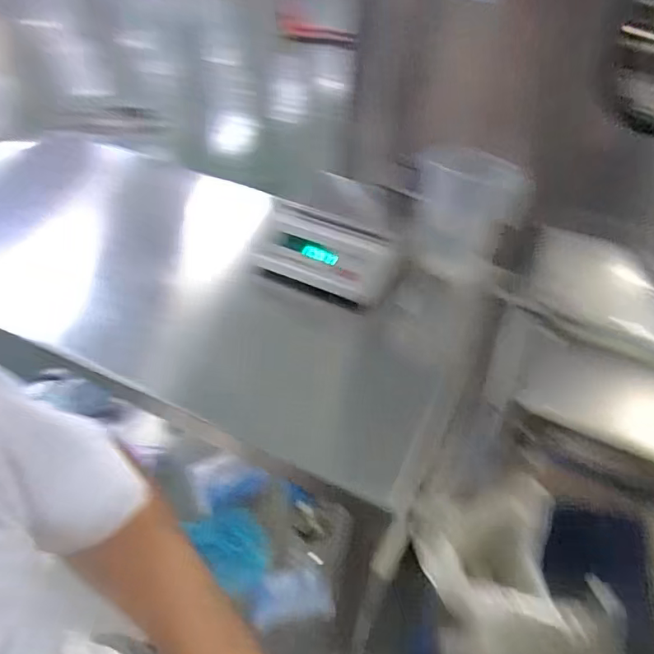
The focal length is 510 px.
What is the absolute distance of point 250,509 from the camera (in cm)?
104.7

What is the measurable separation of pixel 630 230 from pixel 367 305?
16.72 inches

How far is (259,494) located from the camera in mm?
1047

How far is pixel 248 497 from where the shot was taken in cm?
105.1

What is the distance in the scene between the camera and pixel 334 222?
0.745m

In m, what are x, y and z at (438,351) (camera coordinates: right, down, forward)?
(0.166, 0.035, 0.748)

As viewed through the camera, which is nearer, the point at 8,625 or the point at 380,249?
the point at 8,625

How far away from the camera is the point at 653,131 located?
2.114ft

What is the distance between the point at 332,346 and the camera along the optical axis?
0.778m

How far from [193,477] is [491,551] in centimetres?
58.9

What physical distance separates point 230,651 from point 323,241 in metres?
0.518

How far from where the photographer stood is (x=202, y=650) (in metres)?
0.335

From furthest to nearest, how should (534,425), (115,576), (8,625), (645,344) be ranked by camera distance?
(645,344) → (534,425) → (115,576) → (8,625)

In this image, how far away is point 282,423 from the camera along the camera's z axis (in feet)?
2.880

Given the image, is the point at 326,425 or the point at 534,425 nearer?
the point at 534,425

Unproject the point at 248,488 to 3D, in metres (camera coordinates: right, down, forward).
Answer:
(-0.159, 0.326, 1.051)

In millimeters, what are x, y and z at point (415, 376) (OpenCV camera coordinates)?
(137, 76, 782)

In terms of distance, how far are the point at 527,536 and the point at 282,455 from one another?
44.5 centimetres

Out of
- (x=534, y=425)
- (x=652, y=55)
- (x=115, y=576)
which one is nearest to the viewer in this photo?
(x=115, y=576)

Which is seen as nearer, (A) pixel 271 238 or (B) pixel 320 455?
(A) pixel 271 238

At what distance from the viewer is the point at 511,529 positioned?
888 mm

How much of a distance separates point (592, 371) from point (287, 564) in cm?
65.6

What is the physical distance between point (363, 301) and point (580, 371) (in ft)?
1.197
